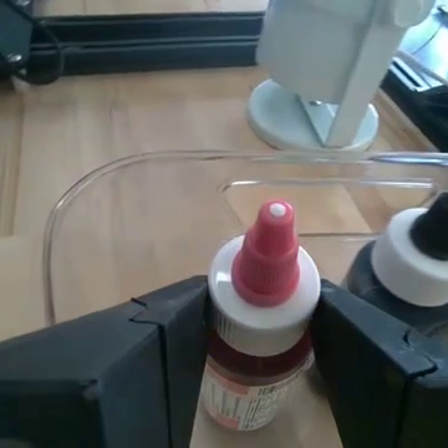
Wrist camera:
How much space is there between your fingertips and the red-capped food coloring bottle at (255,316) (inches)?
Distance is 0.7 in.

